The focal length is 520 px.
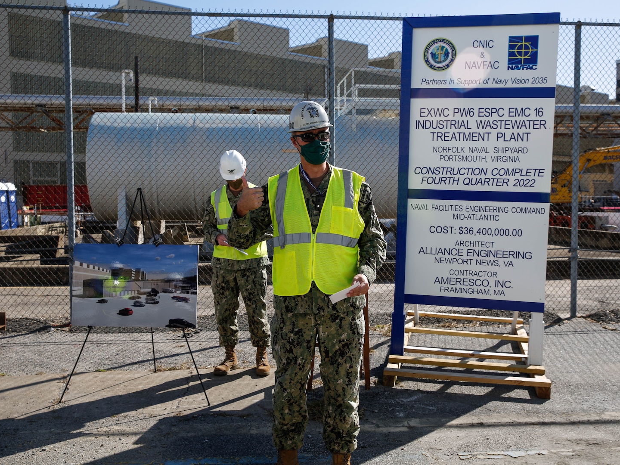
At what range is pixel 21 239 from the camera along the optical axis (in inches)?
557

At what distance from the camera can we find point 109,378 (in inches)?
182

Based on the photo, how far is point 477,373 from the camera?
4.73 m

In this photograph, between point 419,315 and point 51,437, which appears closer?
point 51,437

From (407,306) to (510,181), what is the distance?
374cm

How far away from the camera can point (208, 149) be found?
35.3 ft

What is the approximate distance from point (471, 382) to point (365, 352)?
1052 mm

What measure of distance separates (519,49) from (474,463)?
10.4ft

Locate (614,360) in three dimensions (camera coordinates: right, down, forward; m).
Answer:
(2.93, 1.23, 4.93)

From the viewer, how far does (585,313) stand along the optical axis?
263 inches

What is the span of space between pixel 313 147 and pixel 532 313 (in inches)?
103

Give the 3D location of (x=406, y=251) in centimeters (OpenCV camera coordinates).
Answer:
(85, 17, 454)

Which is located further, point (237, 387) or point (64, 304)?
point (64, 304)

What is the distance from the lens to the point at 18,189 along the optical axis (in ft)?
97.9

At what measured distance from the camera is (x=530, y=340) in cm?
442

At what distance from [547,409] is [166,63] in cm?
3382

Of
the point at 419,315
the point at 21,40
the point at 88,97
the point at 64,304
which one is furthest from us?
the point at 21,40

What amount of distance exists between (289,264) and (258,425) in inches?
55.1

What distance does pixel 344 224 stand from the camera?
294 cm

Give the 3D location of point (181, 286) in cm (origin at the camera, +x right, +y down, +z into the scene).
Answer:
(-106, 44, 429)

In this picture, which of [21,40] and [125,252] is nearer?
[125,252]

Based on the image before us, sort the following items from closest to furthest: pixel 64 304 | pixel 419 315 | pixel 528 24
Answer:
pixel 528 24
pixel 419 315
pixel 64 304

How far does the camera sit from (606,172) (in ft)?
154
